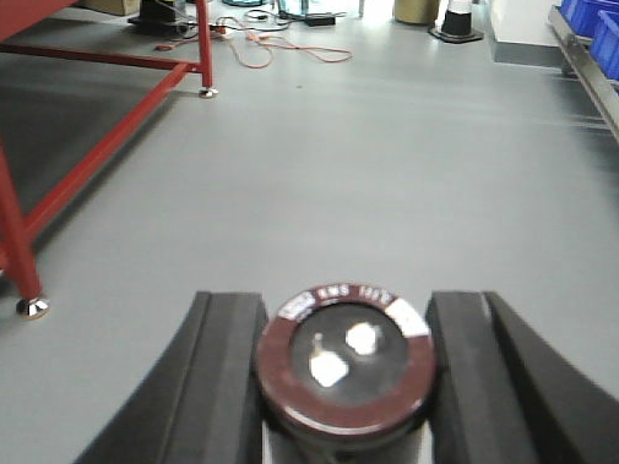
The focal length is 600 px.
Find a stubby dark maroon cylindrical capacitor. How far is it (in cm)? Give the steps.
Location: (343, 355)
Edges: (260, 383), (433, 383)
Size in the image = 433 - 260 = 173 px
Real size: about 2.8 cm
Distance from the camera = focal length * real size / size in the image = 600 * 2.8 / 173 = 9.7 cm
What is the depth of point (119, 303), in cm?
157.7
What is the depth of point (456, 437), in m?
0.087
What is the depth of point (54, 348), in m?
1.452
